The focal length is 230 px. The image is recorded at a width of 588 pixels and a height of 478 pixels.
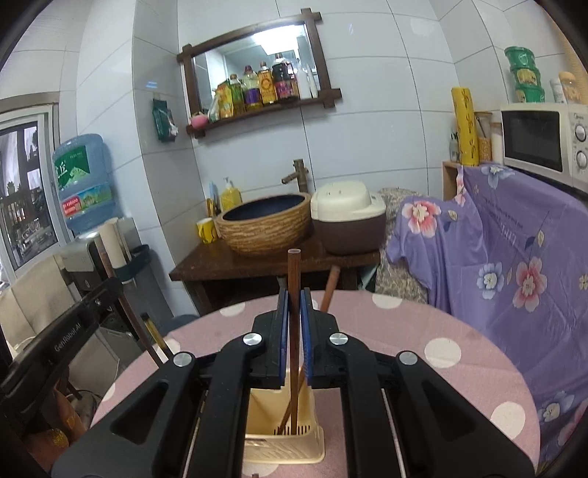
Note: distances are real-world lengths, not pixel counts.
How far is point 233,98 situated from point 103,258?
38.41 inches

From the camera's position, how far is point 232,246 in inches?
31.97

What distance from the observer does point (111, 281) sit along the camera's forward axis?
13.8 cm

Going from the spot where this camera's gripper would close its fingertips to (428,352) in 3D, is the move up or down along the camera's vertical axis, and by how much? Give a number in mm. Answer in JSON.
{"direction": "down", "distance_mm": 159}

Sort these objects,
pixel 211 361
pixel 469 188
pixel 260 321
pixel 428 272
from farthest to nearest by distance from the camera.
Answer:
pixel 469 188 > pixel 428 272 > pixel 260 321 > pixel 211 361

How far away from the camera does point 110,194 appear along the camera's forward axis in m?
0.710

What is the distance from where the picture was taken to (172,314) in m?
0.990

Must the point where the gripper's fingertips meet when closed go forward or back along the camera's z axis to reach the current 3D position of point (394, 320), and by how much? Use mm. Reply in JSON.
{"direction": "forward", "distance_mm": 266}

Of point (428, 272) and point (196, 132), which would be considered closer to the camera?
point (428, 272)

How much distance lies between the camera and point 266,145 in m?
1.020

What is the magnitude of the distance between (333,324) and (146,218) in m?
0.943

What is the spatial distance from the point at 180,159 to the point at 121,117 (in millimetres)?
382

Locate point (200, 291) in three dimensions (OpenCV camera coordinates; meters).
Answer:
(-0.377, 0.218, 0.843)

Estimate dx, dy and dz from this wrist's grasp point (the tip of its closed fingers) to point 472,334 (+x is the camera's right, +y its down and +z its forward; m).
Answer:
(0.332, 0.142, 0.162)

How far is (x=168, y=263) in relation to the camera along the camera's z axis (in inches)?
33.99

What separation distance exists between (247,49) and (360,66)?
565mm

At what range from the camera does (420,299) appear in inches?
24.27

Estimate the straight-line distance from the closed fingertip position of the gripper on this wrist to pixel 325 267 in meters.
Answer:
0.582

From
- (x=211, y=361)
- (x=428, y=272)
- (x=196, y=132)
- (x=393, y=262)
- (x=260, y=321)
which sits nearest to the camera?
(x=211, y=361)

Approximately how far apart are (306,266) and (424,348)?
17.73 inches

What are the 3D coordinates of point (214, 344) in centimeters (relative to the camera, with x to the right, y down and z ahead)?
(-16.7, 22.8, 42.3)

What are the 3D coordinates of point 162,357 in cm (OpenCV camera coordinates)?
(-29.1, 26.6, 39.1)

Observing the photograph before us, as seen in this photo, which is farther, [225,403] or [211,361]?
[211,361]

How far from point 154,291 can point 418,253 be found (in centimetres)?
108.0

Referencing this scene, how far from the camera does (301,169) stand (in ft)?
3.164

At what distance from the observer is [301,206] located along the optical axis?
0.767m

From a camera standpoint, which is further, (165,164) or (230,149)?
(230,149)
